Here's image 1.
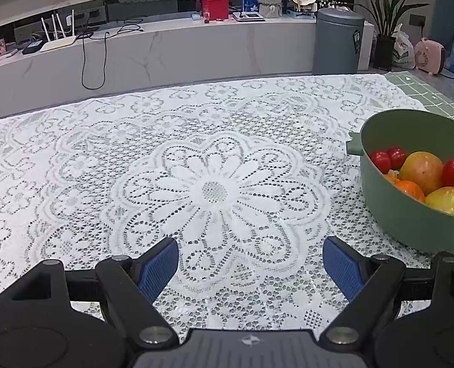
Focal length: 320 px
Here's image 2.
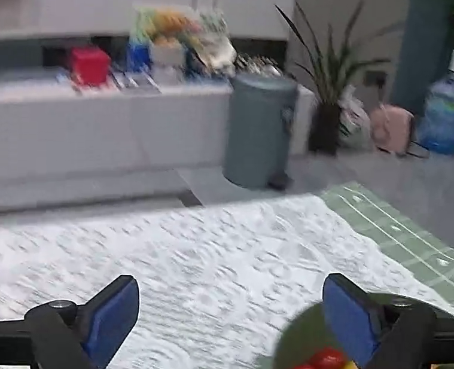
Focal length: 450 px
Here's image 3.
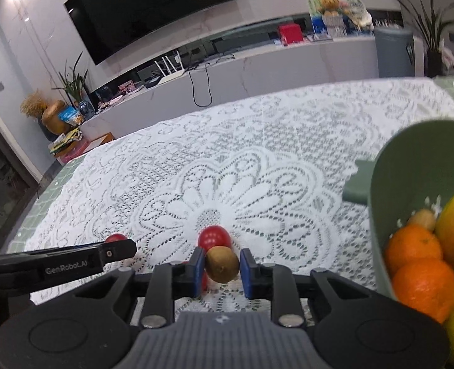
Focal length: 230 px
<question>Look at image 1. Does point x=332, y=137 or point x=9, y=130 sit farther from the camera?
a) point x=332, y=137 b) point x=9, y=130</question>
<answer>b)</answer>
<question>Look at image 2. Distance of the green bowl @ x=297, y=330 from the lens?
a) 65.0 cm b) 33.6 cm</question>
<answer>b)</answer>
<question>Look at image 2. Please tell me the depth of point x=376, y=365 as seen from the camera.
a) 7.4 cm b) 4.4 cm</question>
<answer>a)</answer>
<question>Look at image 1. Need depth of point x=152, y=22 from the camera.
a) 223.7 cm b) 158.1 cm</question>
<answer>b)</answer>
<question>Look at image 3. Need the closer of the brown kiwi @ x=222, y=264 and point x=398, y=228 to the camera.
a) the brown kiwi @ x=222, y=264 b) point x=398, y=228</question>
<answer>a)</answer>
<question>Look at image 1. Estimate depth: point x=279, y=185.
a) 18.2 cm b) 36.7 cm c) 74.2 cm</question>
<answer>b)</answer>
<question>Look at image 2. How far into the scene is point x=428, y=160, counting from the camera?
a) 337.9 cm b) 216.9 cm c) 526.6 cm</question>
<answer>b)</answer>
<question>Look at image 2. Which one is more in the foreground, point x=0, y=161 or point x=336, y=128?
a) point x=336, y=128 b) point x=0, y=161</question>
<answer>b)</answer>
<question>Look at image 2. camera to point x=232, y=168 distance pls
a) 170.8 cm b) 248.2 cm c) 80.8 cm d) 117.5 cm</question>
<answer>a)</answer>
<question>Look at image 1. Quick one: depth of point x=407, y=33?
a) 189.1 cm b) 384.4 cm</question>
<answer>a)</answer>
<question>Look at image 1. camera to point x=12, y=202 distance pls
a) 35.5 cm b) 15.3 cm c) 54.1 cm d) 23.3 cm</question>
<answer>a)</answer>
